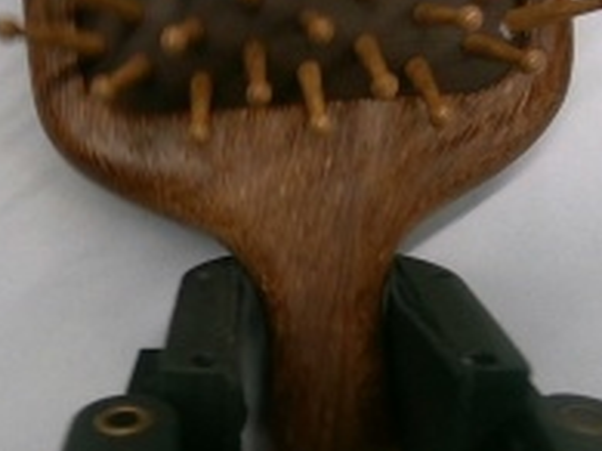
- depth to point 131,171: 9 centimetres
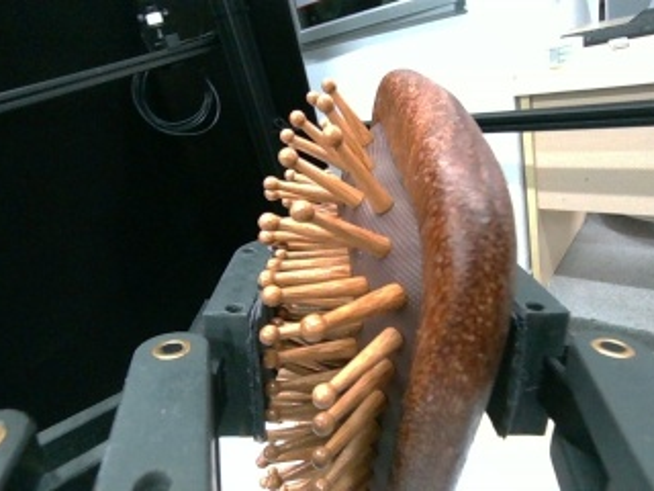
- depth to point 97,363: 132 centimetres
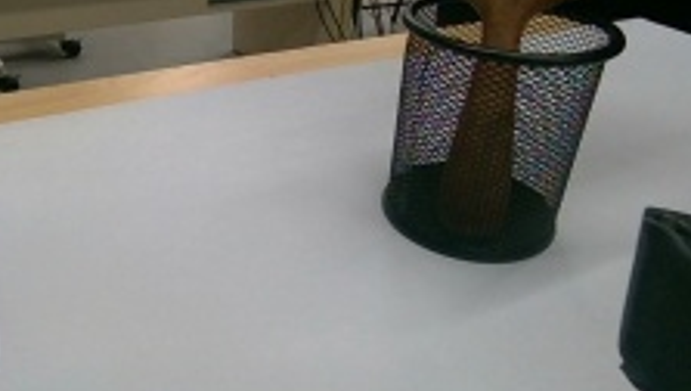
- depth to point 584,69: 28 centimetres
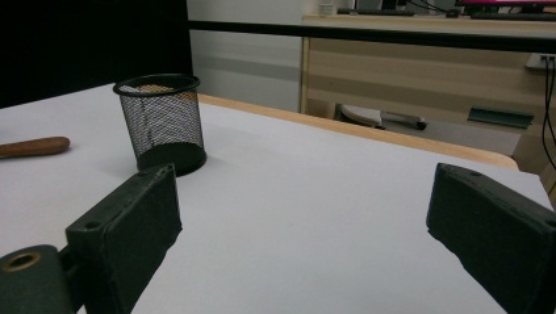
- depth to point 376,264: 22 centimetres
